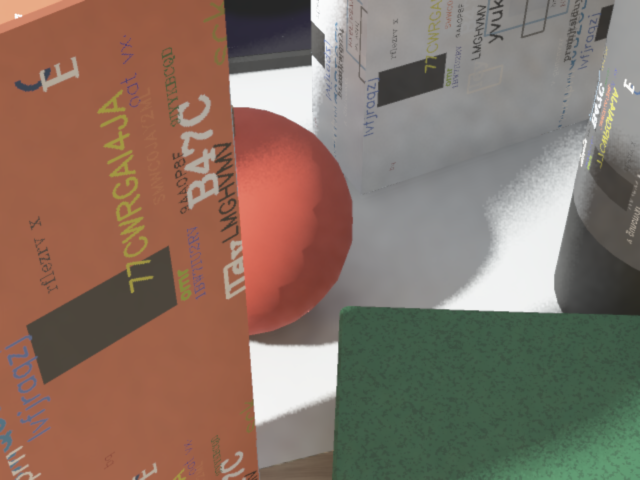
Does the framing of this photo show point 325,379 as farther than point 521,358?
Yes

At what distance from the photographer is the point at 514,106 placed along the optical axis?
0.383 metres

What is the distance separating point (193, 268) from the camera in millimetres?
187

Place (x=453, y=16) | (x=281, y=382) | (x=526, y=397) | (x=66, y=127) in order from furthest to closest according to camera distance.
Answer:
(x=453, y=16)
(x=281, y=382)
(x=526, y=397)
(x=66, y=127)

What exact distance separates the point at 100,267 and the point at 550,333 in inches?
5.79

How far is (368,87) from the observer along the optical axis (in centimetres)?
34.2

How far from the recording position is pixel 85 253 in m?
0.165

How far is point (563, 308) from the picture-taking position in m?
0.329

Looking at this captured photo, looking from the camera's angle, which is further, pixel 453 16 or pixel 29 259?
pixel 453 16

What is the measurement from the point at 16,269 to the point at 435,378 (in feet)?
0.445

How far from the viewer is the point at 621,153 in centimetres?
27.4

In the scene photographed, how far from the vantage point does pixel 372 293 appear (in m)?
0.337

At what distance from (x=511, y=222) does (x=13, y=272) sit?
0.239 meters

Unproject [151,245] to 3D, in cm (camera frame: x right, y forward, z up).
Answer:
(-3.0, 17.5, -0.1)

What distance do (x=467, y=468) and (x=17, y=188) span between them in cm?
13.9

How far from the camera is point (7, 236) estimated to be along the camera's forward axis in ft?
0.498

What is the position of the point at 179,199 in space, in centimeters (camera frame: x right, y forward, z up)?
(-2.5, 17.4, 0.7)

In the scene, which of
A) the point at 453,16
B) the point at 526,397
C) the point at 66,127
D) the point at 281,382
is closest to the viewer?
the point at 66,127

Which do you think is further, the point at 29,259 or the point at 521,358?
the point at 521,358

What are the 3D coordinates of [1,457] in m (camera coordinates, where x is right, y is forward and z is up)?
(-0.057, 0.177, -0.039)

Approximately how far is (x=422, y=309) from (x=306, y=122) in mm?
149

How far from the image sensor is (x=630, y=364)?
0.266m
